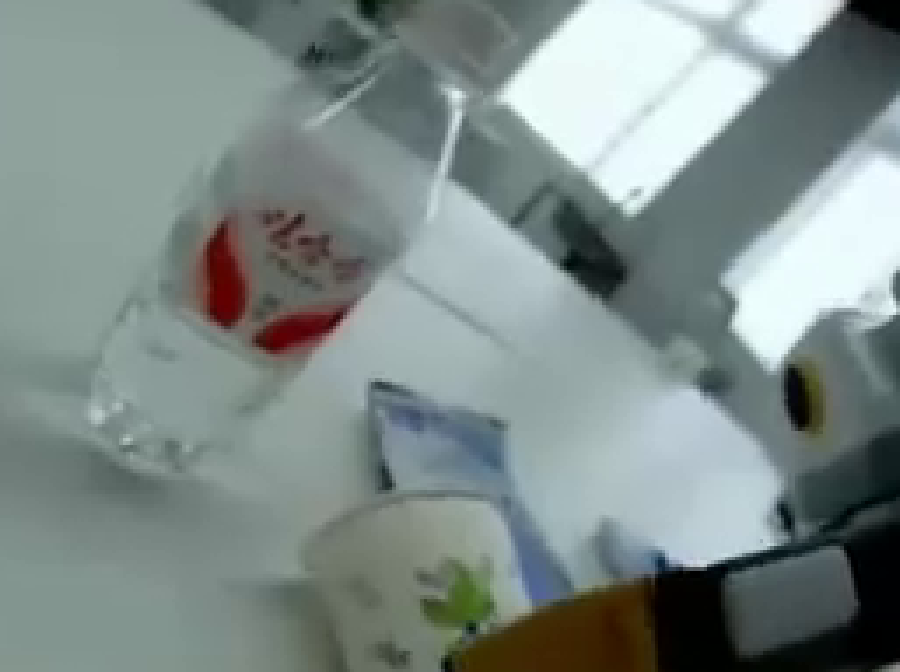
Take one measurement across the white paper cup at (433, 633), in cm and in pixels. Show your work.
True size ≈ 5.9 cm
Edges: (344, 668), (527, 597)
Size in the image = sqrt((527 - 344)^2 + (668 - 597)^2) = 196 px
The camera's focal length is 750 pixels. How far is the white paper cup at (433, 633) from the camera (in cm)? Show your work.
Depth = focal length * true size / size in the image = 750 * 5.9 / 196 = 22.6 cm
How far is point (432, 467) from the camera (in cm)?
36.6
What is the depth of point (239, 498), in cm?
26.2
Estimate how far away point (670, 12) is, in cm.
350.6
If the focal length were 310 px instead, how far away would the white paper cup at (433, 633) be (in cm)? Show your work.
Depth = focal length * true size / size in the image = 310 * 5.9 / 196 = 9.3 cm
